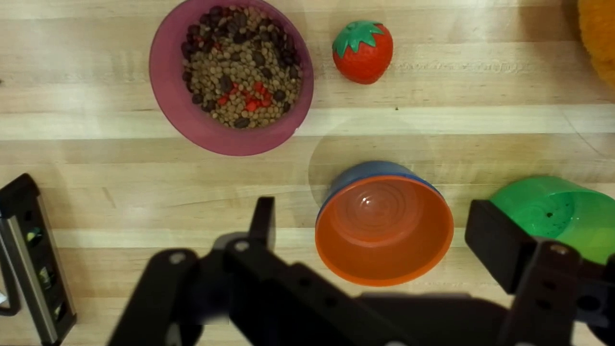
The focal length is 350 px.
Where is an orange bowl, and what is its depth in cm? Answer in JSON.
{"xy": [384, 262], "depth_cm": 34.5}
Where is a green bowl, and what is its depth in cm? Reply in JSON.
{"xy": [533, 200], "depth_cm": 30.9}
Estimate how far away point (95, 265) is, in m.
0.410
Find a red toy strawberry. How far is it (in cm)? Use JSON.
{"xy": [365, 62], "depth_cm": 25.3}
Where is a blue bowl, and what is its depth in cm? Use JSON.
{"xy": [368, 168], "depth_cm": 31.0}
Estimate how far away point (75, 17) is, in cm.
28.2
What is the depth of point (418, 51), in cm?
28.9
